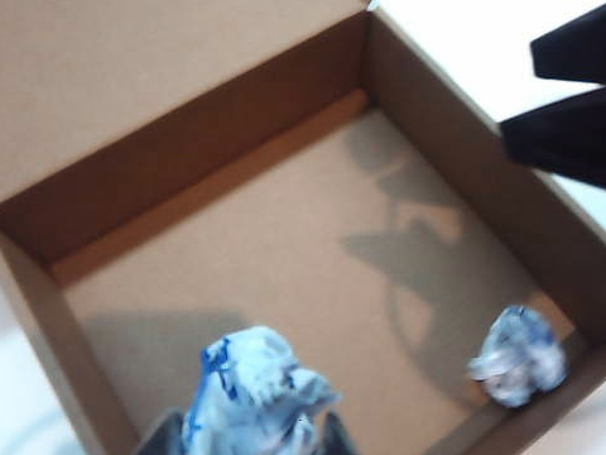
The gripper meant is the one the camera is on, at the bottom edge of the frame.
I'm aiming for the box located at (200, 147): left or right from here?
left
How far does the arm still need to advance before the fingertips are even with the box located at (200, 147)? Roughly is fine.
~8 in
